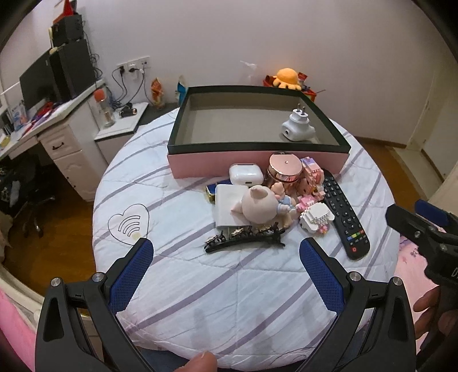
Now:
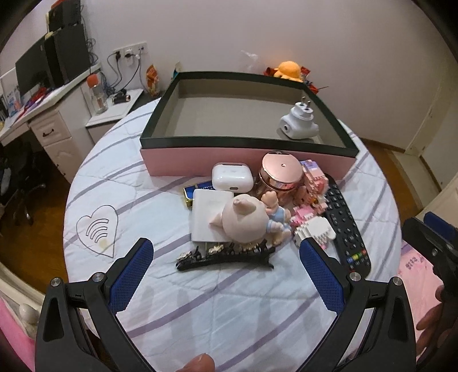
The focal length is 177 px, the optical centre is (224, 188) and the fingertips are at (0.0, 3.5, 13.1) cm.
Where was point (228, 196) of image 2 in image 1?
[245, 189]
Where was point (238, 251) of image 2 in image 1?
[255, 232]
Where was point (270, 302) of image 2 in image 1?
[284, 274]
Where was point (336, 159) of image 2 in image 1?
[332, 156]
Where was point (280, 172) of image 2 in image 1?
[285, 167]
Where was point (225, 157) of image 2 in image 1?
[238, 159]
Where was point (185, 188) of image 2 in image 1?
[207, 185]
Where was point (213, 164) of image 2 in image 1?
[229, 165]
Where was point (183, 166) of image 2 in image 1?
[203, 168]
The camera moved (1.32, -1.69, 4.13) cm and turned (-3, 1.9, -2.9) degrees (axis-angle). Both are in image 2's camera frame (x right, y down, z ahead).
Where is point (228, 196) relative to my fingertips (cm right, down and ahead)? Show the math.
In image 1: (245, 189)
Lens distortion: small
Corrected for the turn = (245, 189) rotated by (3, -1.9, 2.9) degrees = (239, 181)
Disparity in y = 181 - 196 = -15 px
Pixels from centre = 181 - 188 = -7 px
Depth = (focal length · move down - pixels from centre · move ahead) / disparity = (177 · (-1.69) - (-7) · 4.13) / (-15) = (-299.13 - (-28.91)) / (-15) = -270.22 / (-15) = 18.0 cm
Right of the camera = (x - centre x) · depth / focal length = (228 - 224) · 18.0 / 177 = 0.4 cm
Down from the camera = (y - centre y) · depth / focal length = (196 - 188) · 18.0 / 177 = 0.8 cm
Offset = (right, down, depth) - fingertips = (0.4, 0.8, 18.0) - (0.0, 3.5, 13.1) = (0.4, -2.7, 4.9) cm
Between the fingers? no
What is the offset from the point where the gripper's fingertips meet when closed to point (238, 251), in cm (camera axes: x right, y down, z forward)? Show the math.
In image 1: (255, 232)
Lens distortion: small
Corrected for the turn = (255, 232) rotated by (3, -1.9, 2.9) degrees = (247, 223)
Disparity in y = 223 - 251 = -28 px
Pixels from centre = 223 - 188 = 35 px
Depth = (focal length · move down - pixels from centre · move ahead) / disparity = (177 · (-1.69) - 35 · 4.13) / (-28) = (-299.13 - 144.55) / (-28) = -443.68 / (-28) = 15.8 cm
Right of the camera ≈ 1.3 cm
Down from the camera ≈ 5.9 cm
Offset = (right, down, depth) - fingertips = (1.3, 5.9, 15.8) - (0.0, 3.5, 13.1) = (1.3, 2.4, 2.7) cm
Between the fingers? no
